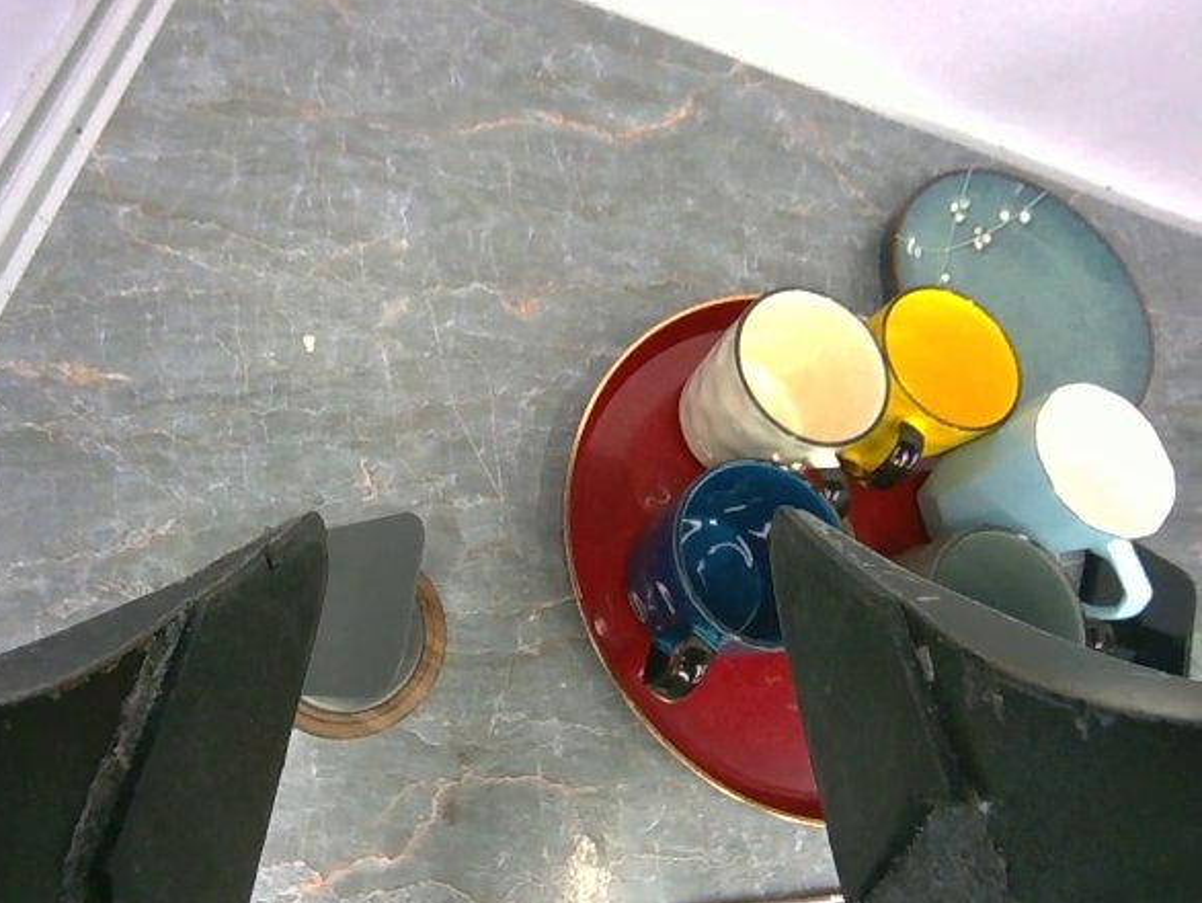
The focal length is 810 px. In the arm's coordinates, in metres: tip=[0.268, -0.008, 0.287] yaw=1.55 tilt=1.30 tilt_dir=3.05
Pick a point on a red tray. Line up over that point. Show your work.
Red tray: at (735, 733)
Going straight down, the gripper lands at: (415, 686)
Gap right in the image ≈ 0.167 m
Gap up in the image ≈ -0.020 m
Image right, in the arm's axes = (cos(yaw), sin(yaw)) = (cos(1.55), sin(1.55)) = (0.021, 1.000)
Image up, in the arm's axes = (-sin(yaw), cos(yaw)) = (-1.000, 0.021)
Move = gap right × image right + gap up × image up = 0.167 × (0.021, 1.000) + (-0.020) × (-1.000, 0.021) = (0.024, 0.167) m
Goal = tip + move = (0.268, -0.008) + (0.024, 0.167) = (0.292, 0.159) m
Distance to move = √(0.024² + 0.167²) = 0.169 m
Already lined up (within 0.02 m)? 0.169 ≥ 0.02, so no
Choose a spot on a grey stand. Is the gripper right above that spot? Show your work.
Grey stand: at (366, 657)
Going straight down, the gripper lands at: (415, 686)
Gap right in the image ≈ -0.027 m
Gap up in the image ≈ -0.003 m
Image right, in the arm's axes = (cos(yaw), sin(yaw)) = (cos(1.55), sin(1.55)) = (0.021, 1.000)
Image up, in the arm's axes = (-sin(yaw), cos(yaw)) = (-1.000, 0.021)
Move = gap right × image right + gap up × image up = -0.027 × (0.021, 1.000) + (-0.003) × (-1.000, 0.021) = (0.002, -0.027) m
Goal = tip + move = (0.268, -0.008) + (0.002, -0.027) = (0.270, -0.035) m
Distance to move = √(0.002² + (-0.027)²) = 0.027 m
Lined up (within 0.02 m)? 0.027 ≥ 0.02, so no
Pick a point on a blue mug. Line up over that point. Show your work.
Blue mug: at (731, 509)
Going straight down, the gripper lands at: (415, 686)
Gap right in the image ≈ 0.154 m
Gap up in the image ≈ 0.089 m
Image right, in the arm's axes = (cos(yaw), sin(yaw)) = (cos(1.55), sin(1.55)) = (0.021, 1.000)
Image up, in the arm's axes = (-sin(yaw), cos(yaw)) = (-1.000, 0.021)
Move = gap right × image right + gap up × image up = 0.154 × (0.021, 1.000) + 0.089 × (-1.000, 0.021) = (-0.086, 0.156) m
Goal = tip + move = (0.268, -0.008) + (-0.086, 0.156) = (0.182, 0.148) m
Distance to move = √((-0.086)² + 0.156²) = 0.178 m
Already lined up (within 0.02 m)? 0.178 ≥ 0.02, so no
